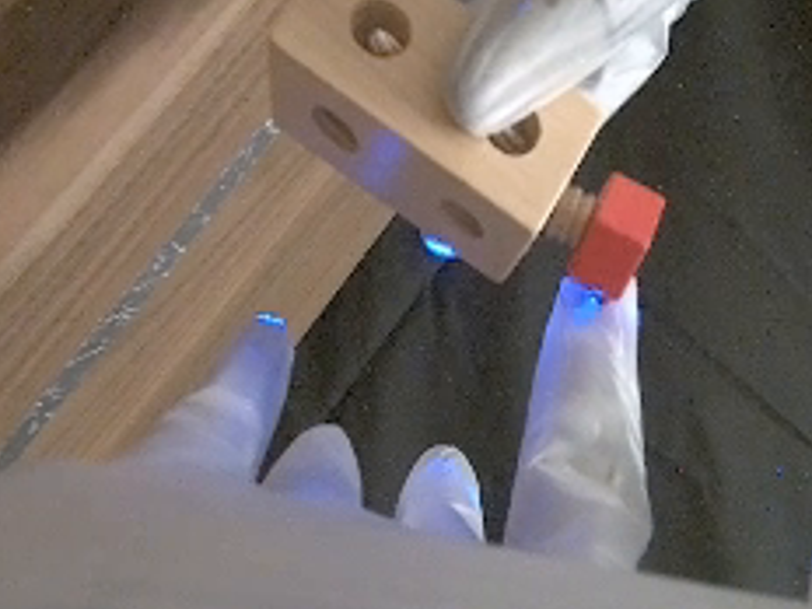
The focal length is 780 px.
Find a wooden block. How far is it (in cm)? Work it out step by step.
Pixel: (428, 99)
Opposite edges: (289, 6), (555, 199)
Apparent span = √((555 − 289)² + (199 − 6)²) = 329 px
Actual span ≈ 5.2 cm
Distance from the camera = focal length × actual span / apparent span = 780 × 5.2 / 329 = 12.3 cm
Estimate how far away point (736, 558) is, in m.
0.626
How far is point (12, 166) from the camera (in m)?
0.225
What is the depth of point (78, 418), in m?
0.352
